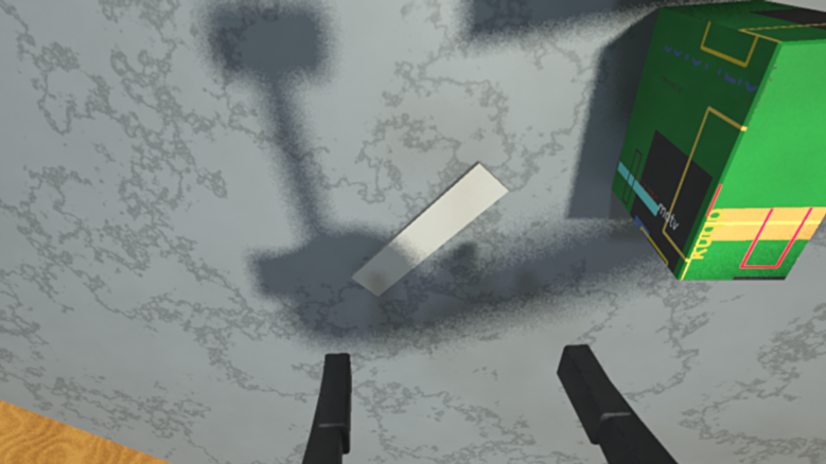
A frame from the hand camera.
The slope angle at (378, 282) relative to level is 0°.
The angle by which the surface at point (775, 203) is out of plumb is 90°.
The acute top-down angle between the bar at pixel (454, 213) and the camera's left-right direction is 47°.
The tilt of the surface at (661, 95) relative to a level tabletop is 90°.
